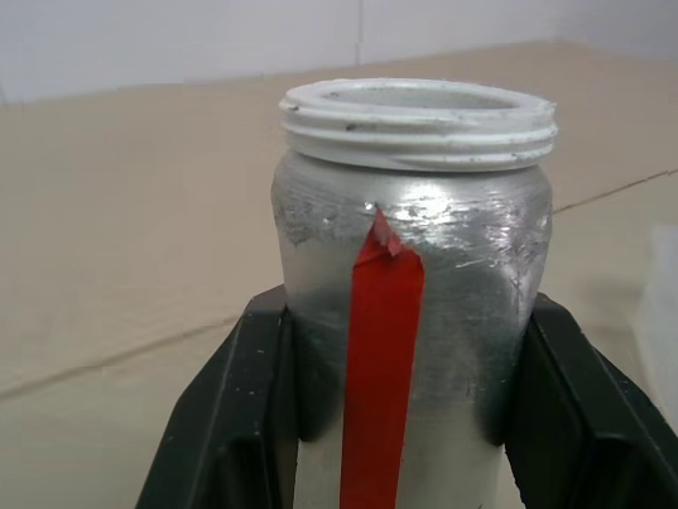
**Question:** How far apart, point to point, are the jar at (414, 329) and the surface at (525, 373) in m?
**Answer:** 0.023 meters.

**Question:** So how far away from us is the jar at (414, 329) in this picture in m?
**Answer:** 0.063 meters.

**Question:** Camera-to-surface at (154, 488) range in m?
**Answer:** 0.057 meters.

